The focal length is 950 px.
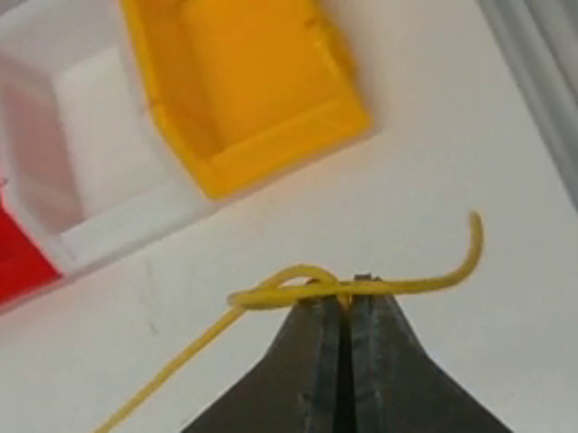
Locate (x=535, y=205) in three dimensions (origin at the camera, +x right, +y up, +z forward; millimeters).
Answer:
(150, 7, 568)

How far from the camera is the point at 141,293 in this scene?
671mm

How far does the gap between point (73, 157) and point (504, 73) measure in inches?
12.81

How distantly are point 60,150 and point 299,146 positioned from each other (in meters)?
0.200

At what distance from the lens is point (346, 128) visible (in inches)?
23.84

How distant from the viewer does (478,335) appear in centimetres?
56.5

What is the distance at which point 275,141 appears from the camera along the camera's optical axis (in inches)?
23.98

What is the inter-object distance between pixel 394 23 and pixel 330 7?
50 mm

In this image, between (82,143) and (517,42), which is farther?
(82,143)

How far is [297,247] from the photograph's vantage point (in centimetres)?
62.8

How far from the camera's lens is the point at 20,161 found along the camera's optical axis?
66.2cm

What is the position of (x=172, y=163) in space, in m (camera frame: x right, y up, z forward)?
(-0.076, 0.036, 0.638)

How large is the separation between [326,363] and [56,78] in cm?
67.4

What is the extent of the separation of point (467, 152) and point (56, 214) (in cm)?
28.6

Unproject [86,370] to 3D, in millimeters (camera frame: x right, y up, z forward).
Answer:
(-139, -106, 675)

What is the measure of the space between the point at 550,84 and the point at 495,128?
0.147 ft

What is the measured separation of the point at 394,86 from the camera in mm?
625

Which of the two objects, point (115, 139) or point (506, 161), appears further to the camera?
point (115, 139)

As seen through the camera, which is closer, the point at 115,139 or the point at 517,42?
the point at 517,42

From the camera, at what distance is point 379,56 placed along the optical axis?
2.080 feet

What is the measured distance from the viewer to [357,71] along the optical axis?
2.074 ft
